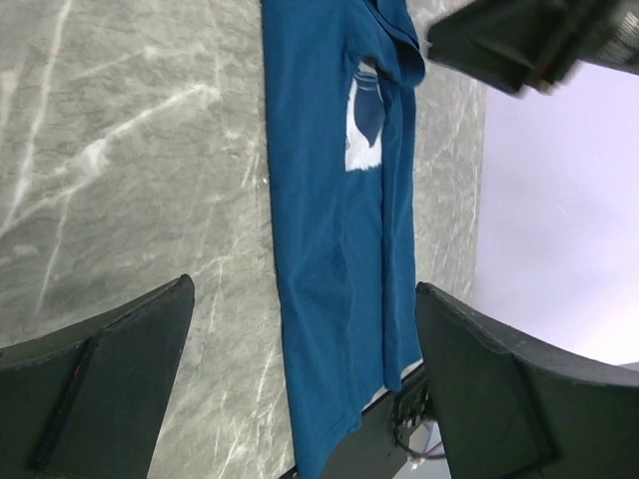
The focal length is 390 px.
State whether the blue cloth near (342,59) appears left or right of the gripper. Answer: right
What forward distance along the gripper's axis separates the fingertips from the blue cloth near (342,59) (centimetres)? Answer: 26.0 cm
